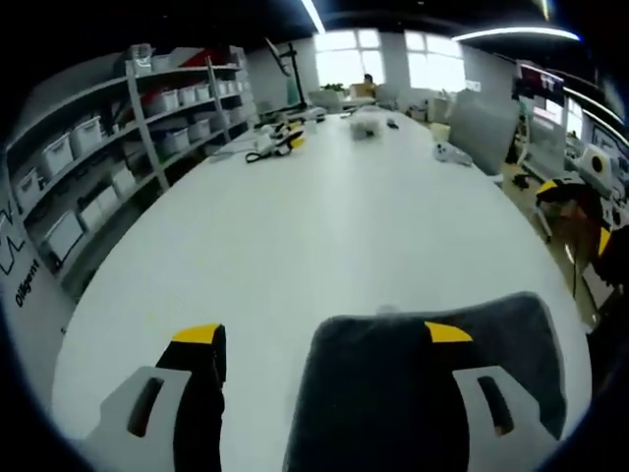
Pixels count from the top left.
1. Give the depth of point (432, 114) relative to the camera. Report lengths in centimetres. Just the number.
392.4
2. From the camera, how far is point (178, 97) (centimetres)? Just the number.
173.5
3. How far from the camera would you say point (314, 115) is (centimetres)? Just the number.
113.5
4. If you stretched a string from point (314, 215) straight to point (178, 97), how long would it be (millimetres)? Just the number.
2763
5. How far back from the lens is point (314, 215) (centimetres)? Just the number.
40.1
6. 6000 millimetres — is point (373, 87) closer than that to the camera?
Yep.
